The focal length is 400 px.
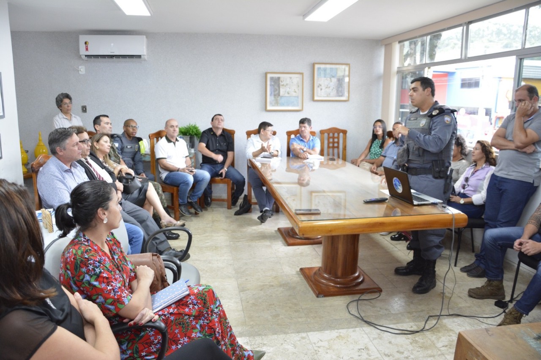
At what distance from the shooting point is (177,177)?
4895 mm

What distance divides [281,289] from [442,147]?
1.57 metres

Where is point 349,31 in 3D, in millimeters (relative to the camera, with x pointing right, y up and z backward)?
(1111, 2088, -5688)

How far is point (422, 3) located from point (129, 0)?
9.41 ft

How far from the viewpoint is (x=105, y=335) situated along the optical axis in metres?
1.25

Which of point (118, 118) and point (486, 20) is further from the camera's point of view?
point (118, 118)

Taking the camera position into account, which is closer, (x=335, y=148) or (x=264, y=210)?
(x=264, y=210)

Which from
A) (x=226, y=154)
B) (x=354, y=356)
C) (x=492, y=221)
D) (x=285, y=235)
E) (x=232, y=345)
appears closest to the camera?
(x=232, y=345)

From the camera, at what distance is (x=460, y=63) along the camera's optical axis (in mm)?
4781

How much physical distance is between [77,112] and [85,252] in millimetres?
4912

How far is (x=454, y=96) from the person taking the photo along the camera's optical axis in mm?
4957

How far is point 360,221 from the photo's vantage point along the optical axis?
7.47ft

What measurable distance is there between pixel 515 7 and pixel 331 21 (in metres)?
1.96

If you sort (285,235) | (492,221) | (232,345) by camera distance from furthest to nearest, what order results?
(285,235) → (492,221) → (232,345)

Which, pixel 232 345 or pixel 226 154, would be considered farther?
pixel 226 154

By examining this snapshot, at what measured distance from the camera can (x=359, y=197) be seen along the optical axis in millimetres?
2836

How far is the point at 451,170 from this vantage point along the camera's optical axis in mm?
3086

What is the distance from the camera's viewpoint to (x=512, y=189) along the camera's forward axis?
3152 millimetres

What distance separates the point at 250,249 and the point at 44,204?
183 centimetres

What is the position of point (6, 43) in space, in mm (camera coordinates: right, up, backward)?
(-2604, 1343, -3975)

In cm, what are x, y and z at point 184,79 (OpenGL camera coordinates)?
(-126, 148, -592)

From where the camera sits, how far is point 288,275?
3271 mm

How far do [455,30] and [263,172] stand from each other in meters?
2.98
